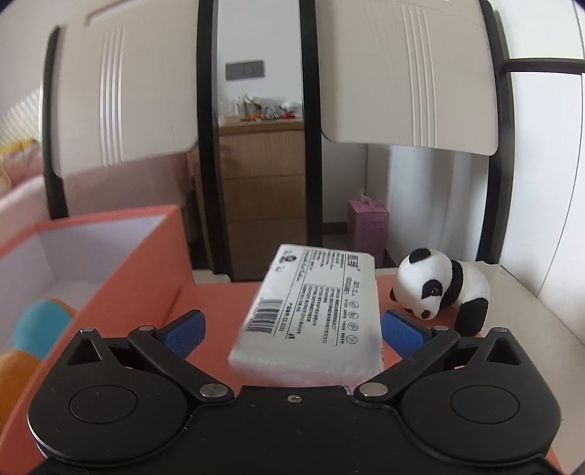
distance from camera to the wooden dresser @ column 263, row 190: 838 mm
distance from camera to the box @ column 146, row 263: 221 mm
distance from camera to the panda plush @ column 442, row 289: 207 mm
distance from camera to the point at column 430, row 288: 203 mm
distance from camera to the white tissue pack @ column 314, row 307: 170 mm
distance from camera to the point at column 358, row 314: 166 mm
